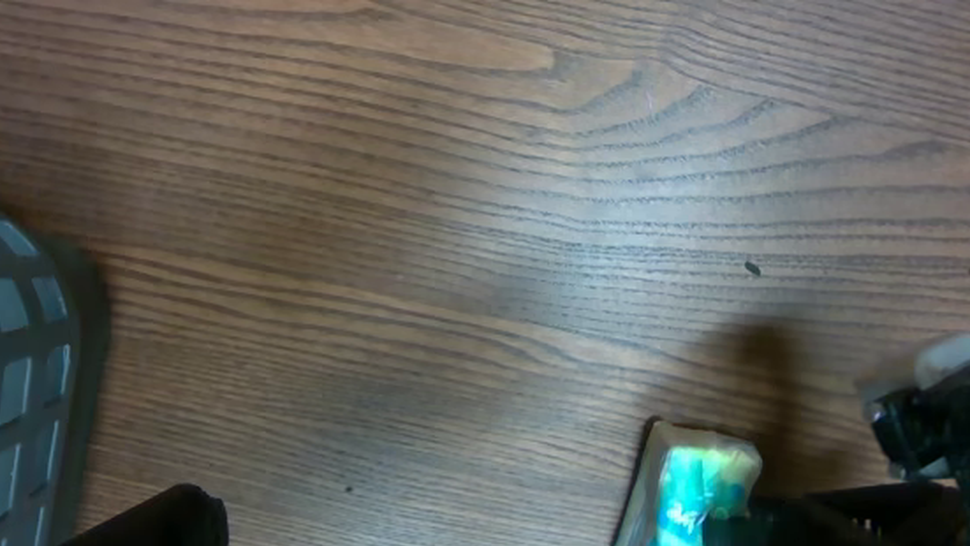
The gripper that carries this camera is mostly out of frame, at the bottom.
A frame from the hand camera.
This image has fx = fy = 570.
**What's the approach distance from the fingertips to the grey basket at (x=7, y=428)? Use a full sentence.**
Along where the gripper points, the separation between its tips and the grey basket at (x=7, y=428) is 8.3 cm.

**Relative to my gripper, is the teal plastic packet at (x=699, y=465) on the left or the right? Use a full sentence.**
Compared with the jaws, the teal plastic packet at (x=699, y=465) is off to the right.

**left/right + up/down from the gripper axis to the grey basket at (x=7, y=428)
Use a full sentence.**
To center the grey basket at (x=7, y=428) on the tool axis, the gripper moves 16.2 cm left and 4.4 cm down.

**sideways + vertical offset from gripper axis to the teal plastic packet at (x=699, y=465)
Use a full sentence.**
The sideways and vertical offset from the gripper's axis to the teal plastic packet at (x=699, y=465) is 9.4 cm right and 10.1 cm down.

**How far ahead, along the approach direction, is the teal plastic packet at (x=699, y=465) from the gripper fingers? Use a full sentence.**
Along where the gripper points, the separation between its tips and the teal plastic packet at (x=699, y=465) is 13.3 cm.

